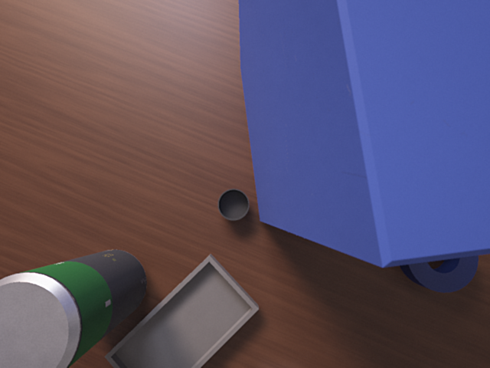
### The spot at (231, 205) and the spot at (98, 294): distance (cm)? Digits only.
13.8

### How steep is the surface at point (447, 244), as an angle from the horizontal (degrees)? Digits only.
0

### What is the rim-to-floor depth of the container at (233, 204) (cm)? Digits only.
1.1

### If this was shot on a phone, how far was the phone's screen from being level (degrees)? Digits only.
6

